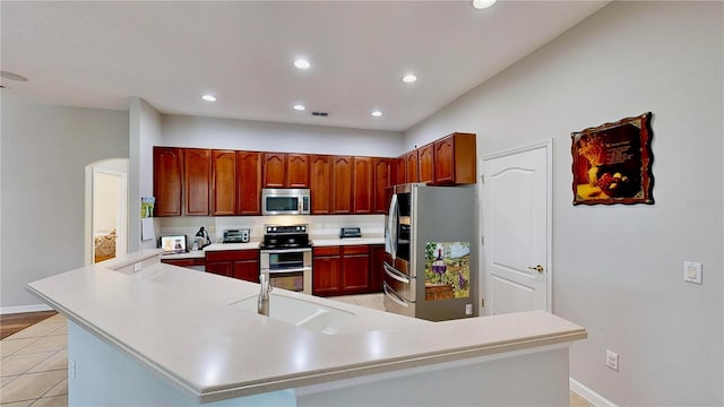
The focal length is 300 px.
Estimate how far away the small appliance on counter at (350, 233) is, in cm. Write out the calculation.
Edges: (339, 233), (361, 232)
Actual size ~ 37.3 cm
Size in pixels = sqrt((361 - 339)**2 + (233 - 232)**2) = 22 px
Depth = focal length * actual size / size in pixels = 300 * 37.3 / 22 = 508.6 cm
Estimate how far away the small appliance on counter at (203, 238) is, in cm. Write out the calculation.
Edges: (202, 226), (202, 249)
Actual size ~ 36.1 cm
Size in pixels = 249 - 226 = 23 px
Depth = focal length * actual size / size in pixels = 300 * 36.1 / 23 = 470.9 cm
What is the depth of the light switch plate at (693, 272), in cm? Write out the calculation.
Edges: (692, 261), (692, 283)
Actual size ~ 11.9 cm
Size in pixels = 283 - 261 = 22 px
Depth = focal length * actual size / size in pixels = 300 * 11.9 / 22 = 162.3 cm
